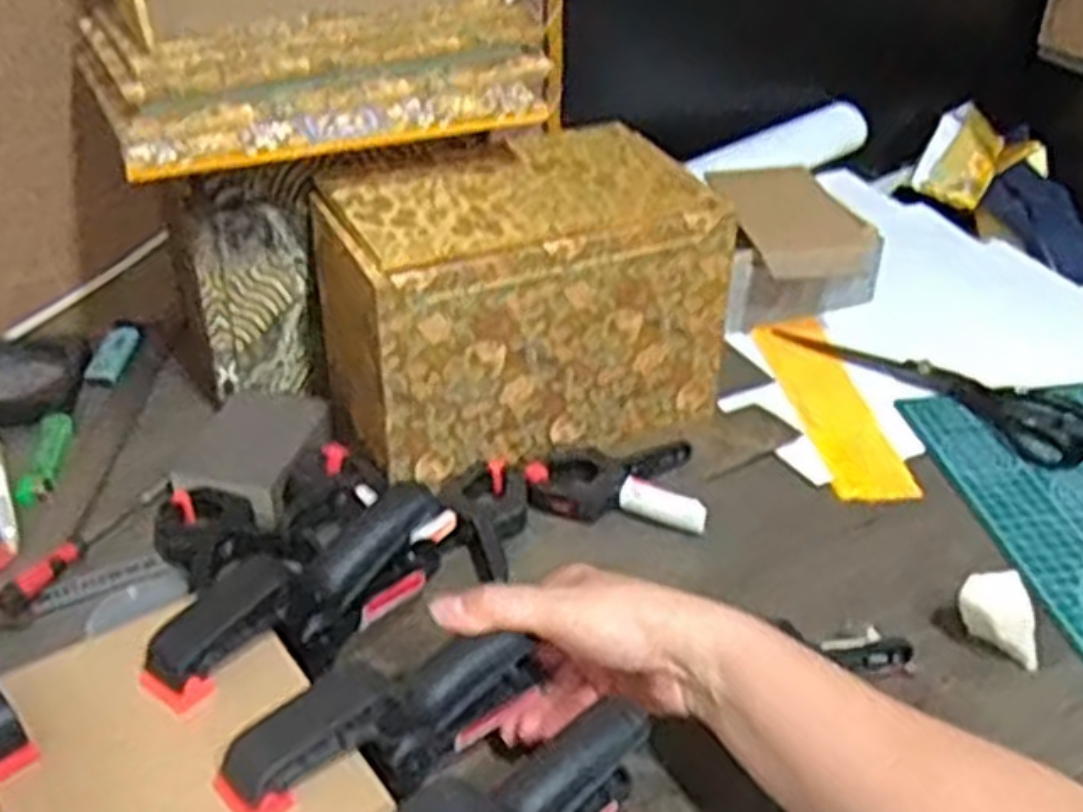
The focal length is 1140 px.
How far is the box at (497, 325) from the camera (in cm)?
75.3
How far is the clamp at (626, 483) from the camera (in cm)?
72.3
